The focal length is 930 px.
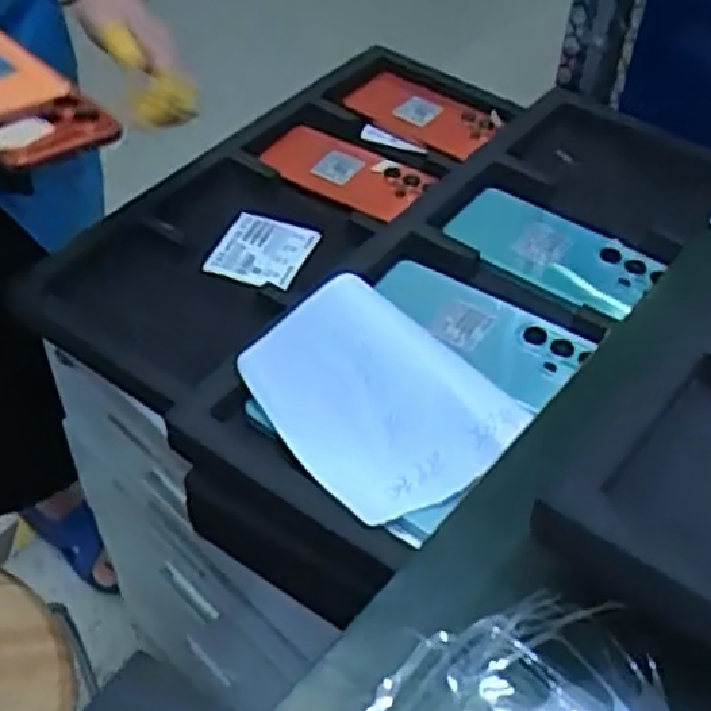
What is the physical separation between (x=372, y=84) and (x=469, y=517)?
1.16 metres

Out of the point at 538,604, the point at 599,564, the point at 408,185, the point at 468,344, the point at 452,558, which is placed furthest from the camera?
the point at 408,185

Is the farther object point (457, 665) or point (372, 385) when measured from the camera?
point (372, 385)

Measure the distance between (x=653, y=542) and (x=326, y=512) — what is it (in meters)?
0.21

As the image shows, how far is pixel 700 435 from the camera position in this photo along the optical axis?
0.43 meters

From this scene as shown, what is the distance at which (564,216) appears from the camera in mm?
931

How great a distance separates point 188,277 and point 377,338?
13.31 inches

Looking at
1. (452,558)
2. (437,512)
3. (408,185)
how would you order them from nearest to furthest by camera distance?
(452,558), (437,512), (408,185)

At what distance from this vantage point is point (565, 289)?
2.571 ft

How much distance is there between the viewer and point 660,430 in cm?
43.5

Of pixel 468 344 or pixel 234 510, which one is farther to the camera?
pixel 468 344

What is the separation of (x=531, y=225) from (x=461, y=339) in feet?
0.72

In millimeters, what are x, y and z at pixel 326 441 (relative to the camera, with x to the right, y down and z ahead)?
(-18, 54, 585)

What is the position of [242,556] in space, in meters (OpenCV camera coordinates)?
(-0.074, 0.132, 0.612)

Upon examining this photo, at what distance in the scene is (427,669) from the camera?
0.42m

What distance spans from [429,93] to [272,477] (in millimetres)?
1109

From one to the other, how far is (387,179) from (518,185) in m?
0.23

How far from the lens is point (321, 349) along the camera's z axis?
2.035 ft

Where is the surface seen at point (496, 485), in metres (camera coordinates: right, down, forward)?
(0.080, 0.074, 0.526)

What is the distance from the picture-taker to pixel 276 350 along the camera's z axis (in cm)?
61.7

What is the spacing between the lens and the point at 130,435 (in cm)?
82.8

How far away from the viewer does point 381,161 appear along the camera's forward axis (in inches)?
47.21

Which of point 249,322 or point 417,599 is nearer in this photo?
point 417,599
